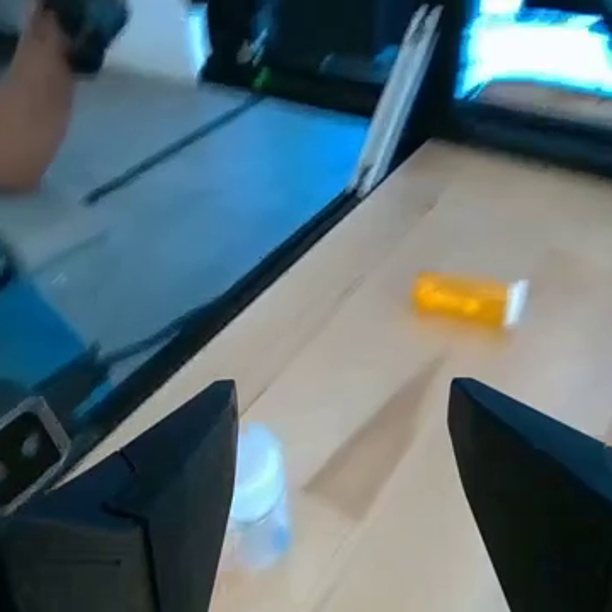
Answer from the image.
Reading the scene right to left like a line of text, which comes first, the orange bottle @ (483, 300) or the white cap @ (260, 468)? the orange bottle
From the viewpoint of someone standing in front of the camera but facing away from the lens, on which side, right or left, does the white cap @ (260, 468) sit relative to the orange bottle @ (483, 300)? left
